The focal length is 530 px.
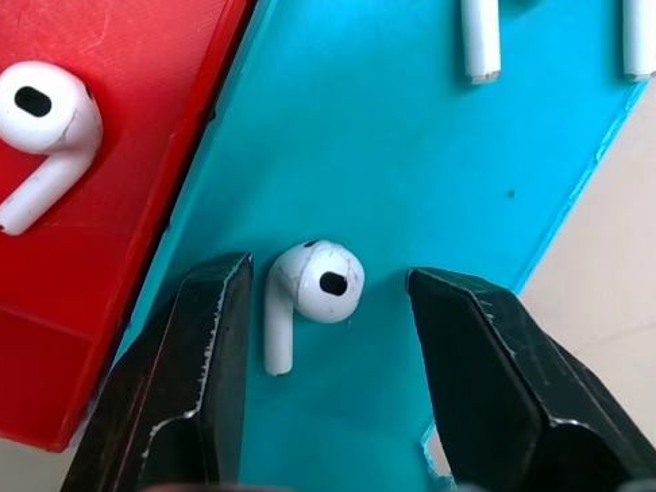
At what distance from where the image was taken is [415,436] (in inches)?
4.57

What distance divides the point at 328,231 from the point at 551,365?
0.047m

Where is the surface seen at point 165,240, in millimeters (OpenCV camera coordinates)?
(-21, -1, 67)

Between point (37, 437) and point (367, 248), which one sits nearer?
point (37, 437)

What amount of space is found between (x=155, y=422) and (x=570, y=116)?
9.0 cm

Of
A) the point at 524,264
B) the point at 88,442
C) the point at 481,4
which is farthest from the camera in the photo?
the point at 524,264

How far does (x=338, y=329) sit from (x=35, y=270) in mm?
59

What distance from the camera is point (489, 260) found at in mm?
109

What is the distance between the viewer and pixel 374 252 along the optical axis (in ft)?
0.343

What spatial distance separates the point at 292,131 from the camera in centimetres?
9.6

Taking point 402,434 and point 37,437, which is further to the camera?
point 402,434

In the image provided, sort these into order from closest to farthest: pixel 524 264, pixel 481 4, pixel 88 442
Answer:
1. pixel 88 442
2. pixel 481 4
3. pixel 524 264

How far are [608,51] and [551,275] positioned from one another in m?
0.045

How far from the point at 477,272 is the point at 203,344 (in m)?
0.062

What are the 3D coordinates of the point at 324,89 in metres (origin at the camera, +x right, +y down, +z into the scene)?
(-0.001, -0.028, 0.095)

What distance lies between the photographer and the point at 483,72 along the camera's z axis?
0.308 ft

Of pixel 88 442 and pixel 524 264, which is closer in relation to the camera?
pixel 88 442

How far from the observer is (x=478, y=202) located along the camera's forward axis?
10.5 cm

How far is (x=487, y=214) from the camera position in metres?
0.106

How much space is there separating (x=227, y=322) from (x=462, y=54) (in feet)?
0.206

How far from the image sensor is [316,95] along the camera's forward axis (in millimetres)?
95

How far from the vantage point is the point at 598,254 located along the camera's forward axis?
0.385 ft

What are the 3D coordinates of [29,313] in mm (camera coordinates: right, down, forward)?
(-58, 13, 99)
